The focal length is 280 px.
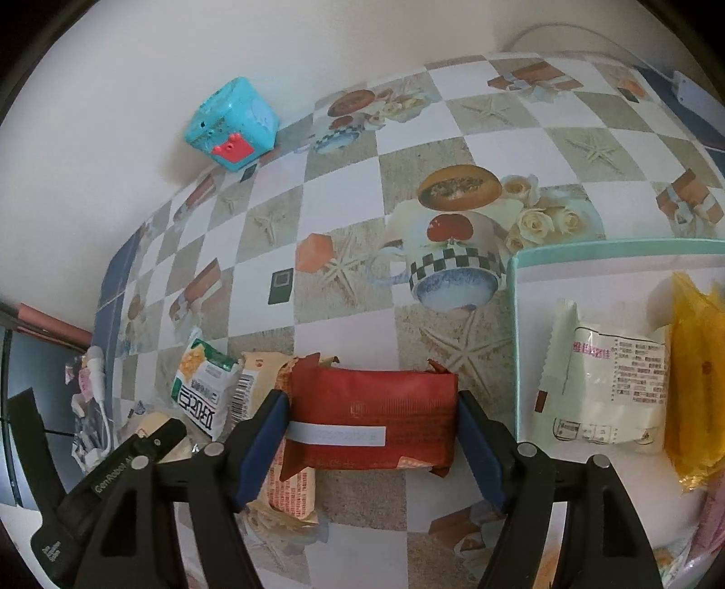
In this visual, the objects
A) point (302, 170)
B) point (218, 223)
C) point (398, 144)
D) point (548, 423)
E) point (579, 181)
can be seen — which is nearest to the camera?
point (548, 423)

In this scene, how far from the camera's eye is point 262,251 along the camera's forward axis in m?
0.206

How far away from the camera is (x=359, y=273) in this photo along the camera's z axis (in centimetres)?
16.5

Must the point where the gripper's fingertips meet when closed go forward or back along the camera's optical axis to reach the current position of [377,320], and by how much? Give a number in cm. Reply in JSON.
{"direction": "forward", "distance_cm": 2.3}

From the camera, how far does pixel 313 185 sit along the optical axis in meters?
0.205

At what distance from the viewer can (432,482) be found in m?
0.118

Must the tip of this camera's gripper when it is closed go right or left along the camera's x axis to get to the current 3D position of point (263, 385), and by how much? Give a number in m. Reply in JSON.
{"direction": "left", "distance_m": 0.054}

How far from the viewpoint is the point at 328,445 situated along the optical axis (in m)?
0.107

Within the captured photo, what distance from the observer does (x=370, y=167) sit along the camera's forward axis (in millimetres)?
187

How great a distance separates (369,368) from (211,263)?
191 mm

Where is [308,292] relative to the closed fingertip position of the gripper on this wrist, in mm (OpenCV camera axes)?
(-39, -54, 47)

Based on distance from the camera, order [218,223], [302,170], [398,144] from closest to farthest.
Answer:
1. [398,144]
2. [302,170]
3. [218,223]

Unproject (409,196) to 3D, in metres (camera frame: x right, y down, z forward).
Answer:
(0.027, -0.079, 0.166)

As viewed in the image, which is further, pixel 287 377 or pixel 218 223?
pixel 218 223

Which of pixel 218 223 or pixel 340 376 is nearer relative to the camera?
pixel 340 376

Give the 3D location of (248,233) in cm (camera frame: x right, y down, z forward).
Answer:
(-10.4, -7.6, 22.1)

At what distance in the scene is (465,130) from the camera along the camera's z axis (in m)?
0.165

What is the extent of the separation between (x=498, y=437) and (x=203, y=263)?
27.9cm

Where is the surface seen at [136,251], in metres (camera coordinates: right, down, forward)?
(-0.417, -0.122, 0.363)

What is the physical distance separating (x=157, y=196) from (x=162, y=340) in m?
0.297

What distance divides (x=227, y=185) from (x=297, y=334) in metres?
0.229

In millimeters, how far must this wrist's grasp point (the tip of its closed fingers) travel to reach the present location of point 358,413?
20

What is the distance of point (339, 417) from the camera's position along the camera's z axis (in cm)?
11.0

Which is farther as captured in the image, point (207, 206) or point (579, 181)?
point (207, 206)

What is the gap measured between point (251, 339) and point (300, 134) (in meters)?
0.217

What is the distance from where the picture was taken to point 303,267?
183mm

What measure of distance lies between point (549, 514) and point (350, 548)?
0.128 m
